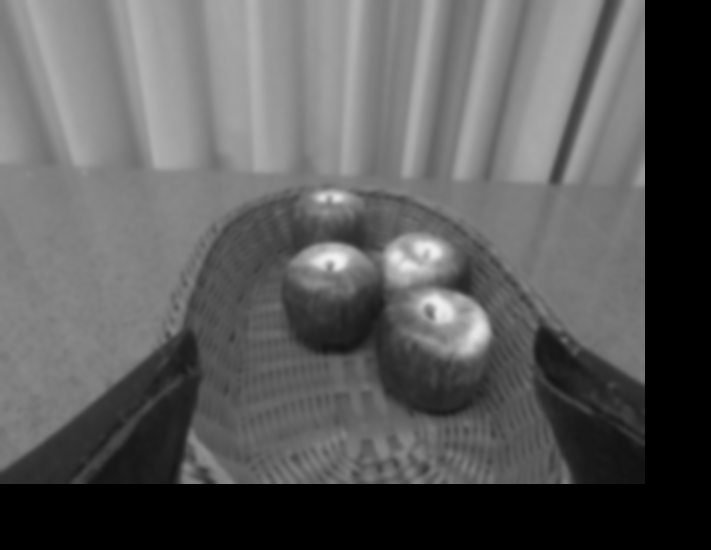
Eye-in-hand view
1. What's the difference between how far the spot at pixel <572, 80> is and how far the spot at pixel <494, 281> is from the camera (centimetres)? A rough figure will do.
27cm
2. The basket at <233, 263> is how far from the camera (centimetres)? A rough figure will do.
34cm
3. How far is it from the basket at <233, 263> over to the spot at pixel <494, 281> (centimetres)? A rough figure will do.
21cm
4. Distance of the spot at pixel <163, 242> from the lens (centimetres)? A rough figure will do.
45cm
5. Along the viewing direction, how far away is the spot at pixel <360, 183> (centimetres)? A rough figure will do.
64cm
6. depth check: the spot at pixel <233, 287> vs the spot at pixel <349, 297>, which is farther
the spot at pixel <233, 287>
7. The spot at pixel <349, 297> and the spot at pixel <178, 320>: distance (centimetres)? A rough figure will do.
11cm
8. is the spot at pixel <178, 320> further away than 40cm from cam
no
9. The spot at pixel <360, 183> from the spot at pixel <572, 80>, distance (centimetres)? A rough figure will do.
34cm
